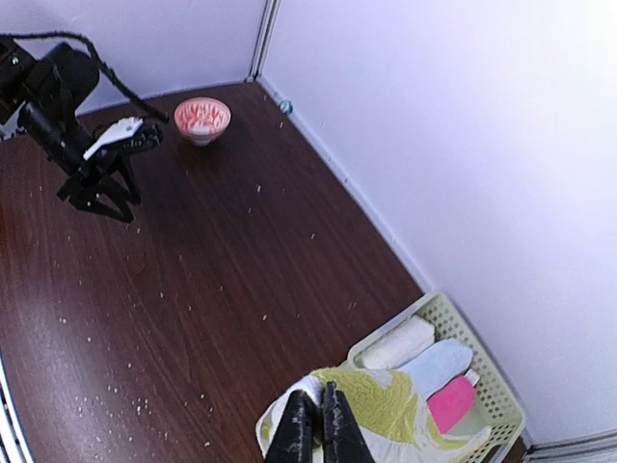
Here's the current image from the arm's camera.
How far from the camera would you say point (575, 111) is? Give it in centimeters. Tell me briefly.
Answer: Its depth is about 31.4 cm.
How far from the camera would you say point (35, 161) is? Give it in centimeters. Tell me briefly.
Answer: Its depth is about 48.6 cm.
How far from the camera would you say point (465, 109) is? Give it in centimeters. Tell me briefly.
Answer: Its depth is about 45.2 cm.
How far from the camera would you say point (320, 339) is? Give it in centimeters. Tell me briefly.
Answer: Its depth is about 48.4 cm.
How far from the camera would you say point (320, 176) is? Give it in centimeters. Tell me briefly.
Answer: Its depth is about 68.4 cm.
How far from the camera would you say point (301, 405) is? Give it in centimeters. Tell me briefly.
Answer: Its depth is about 8.1 cm.
At what distance from the camera does point (104, 274) appear? Give it in centimeters. Tell me briefly.
Answer: 43.0 cm from the camera.
Give me the direct distance from point (575, 111) to point (320, 176). Give it in centimeters. Tell me briefly.
Answer: The distance is about 49.7 cm.
